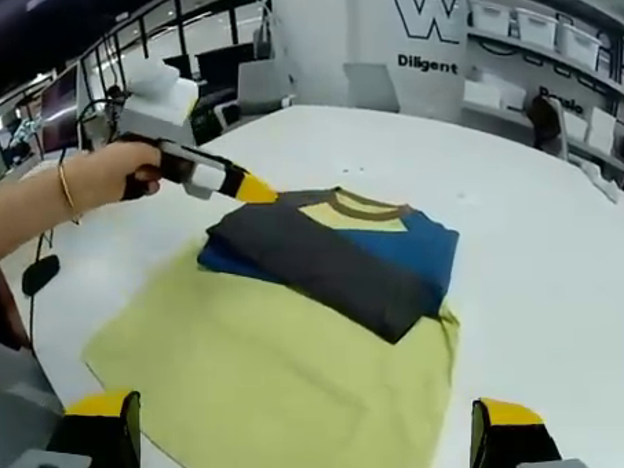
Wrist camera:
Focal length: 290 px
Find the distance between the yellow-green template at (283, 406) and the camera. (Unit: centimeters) 20.9 cm
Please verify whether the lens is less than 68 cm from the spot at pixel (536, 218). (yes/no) yes
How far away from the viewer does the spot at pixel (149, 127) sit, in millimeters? 223 mm
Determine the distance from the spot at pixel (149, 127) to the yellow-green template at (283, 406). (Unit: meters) 0.274 m
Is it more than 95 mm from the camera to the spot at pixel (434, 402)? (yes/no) yes
